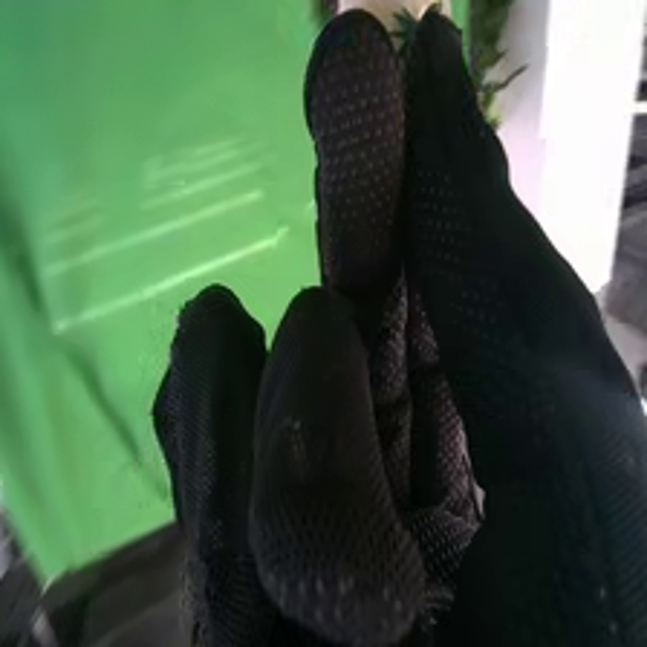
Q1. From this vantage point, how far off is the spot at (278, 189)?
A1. 45.2 inches, roughly.

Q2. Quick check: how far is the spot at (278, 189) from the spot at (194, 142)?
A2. The distance is about 11.1 inches.

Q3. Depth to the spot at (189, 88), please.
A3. Estimated at 38.7 inches.

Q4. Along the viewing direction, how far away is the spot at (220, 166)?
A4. The spot at (220, 166) sits about 41.6 inches away.

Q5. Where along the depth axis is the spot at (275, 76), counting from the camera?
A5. Roughly 42.6 inches.

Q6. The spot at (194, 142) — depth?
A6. Approximately 39.9 inches.

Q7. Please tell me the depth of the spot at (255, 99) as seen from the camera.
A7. Roughly 42.0 inches.

